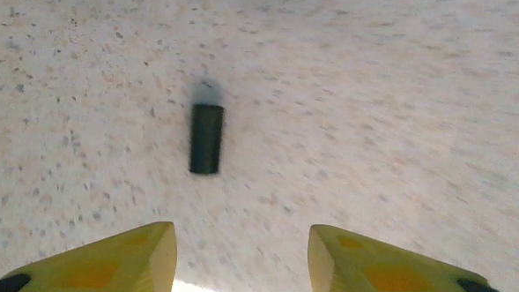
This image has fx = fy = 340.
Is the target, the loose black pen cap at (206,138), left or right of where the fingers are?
left
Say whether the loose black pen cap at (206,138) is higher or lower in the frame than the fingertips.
higher
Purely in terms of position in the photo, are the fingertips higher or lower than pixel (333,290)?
higher
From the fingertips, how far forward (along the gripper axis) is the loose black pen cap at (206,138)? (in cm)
6.4 cm
